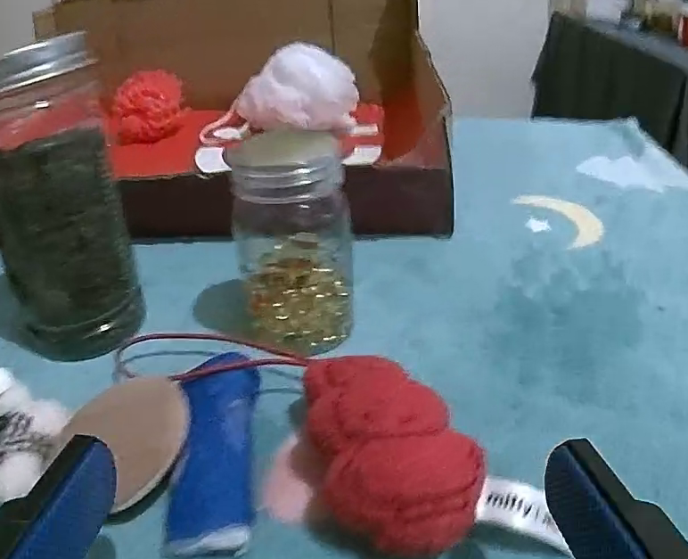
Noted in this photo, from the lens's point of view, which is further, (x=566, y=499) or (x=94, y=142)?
(x=94, y=142)

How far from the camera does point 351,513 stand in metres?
0.130

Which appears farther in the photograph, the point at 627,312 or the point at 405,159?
the point at 405,159

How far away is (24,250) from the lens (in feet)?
0.598

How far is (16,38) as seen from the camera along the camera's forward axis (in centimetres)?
126.0

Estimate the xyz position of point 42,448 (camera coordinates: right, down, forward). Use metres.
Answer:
(-0.101, 0.057, 0.159)

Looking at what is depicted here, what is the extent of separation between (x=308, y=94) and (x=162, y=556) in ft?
1.119

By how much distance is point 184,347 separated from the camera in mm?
218

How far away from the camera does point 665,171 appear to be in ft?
1.189

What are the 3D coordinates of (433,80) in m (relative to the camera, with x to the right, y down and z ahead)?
(0.051, -0.113, 0.296)

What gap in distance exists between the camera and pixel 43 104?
0.530 ft

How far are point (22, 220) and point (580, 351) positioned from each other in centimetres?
22.0

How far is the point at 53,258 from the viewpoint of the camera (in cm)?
18.7

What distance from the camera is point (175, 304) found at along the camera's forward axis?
0.243 metres

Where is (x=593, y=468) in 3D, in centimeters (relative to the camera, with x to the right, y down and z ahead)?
(4.8, 3.6, 9.3)

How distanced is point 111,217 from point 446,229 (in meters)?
0.168

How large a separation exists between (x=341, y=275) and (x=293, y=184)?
0.044 metres

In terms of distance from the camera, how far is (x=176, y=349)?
21.7 centimetres

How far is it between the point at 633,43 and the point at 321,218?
2.834 ft

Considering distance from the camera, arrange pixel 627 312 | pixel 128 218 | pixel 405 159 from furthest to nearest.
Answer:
pixel 128 218 → pixel 405 159 → pixel 627 312

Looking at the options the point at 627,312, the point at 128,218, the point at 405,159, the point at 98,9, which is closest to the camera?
the point at 627,312

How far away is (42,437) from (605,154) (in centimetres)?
42.2

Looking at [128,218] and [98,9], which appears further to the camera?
[98,9]
